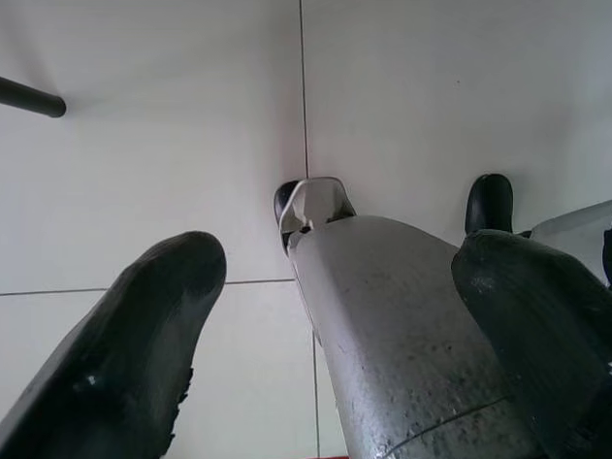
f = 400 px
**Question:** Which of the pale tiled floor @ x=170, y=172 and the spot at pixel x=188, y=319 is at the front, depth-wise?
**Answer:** the spot at pixel x=188, y=319

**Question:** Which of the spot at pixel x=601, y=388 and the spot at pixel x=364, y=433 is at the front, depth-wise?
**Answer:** the spot at pixel x=601, y=388

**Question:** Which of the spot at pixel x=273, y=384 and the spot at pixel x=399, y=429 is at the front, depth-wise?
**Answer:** the spot at pixel x=399, y=429

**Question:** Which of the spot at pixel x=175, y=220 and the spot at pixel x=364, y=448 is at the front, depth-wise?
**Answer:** the spot at pixel x=364, y=448

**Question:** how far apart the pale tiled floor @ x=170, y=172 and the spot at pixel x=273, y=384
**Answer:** ~15.3 inches

